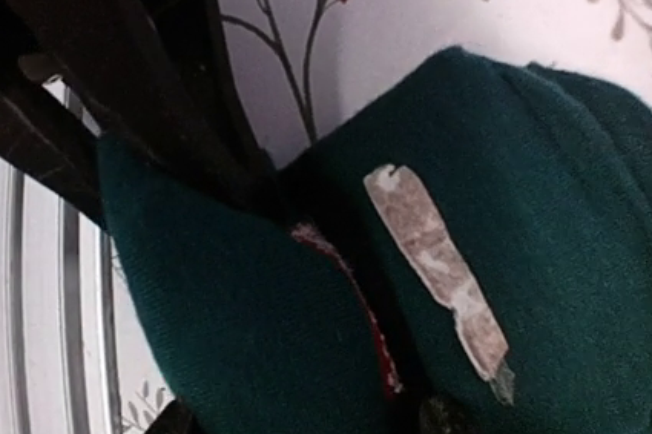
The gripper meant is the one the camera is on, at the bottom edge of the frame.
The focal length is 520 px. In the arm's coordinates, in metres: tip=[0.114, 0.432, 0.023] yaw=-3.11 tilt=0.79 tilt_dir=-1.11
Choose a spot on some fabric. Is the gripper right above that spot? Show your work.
Fabric: pixel (557, 229)
Where the gripper would land: (310, 419)
Offset right in the picture ~ 0.049 m
Offset up in the picture ~ 0.034 m
Picture right, in the arm's axes = (cos(yaw), sin(yaw)) = (cos(-3.11), sin(-3.11)) = (-1.000, -0.032)
Picture up, in the arm's axes = (-sin(yaw), cos(yaw)) = (0.032, -1.000)
Move = offset right * picture right + offset up * picture up = 0.049 * (-1.000, -0.032) + 0.034 * (0.032, -1.000) = (-0.048, -0.036) m
Target = tip + move = (0.114, 0.432) + (-0.048, -0.036) = (0.066, 0.396) m
Distance to move = sqrt((-0.048)**2 + (-0.036)**2) = 0.060 m
Lined up (within 0.02 m)? 0.060 >= 0.02, so no
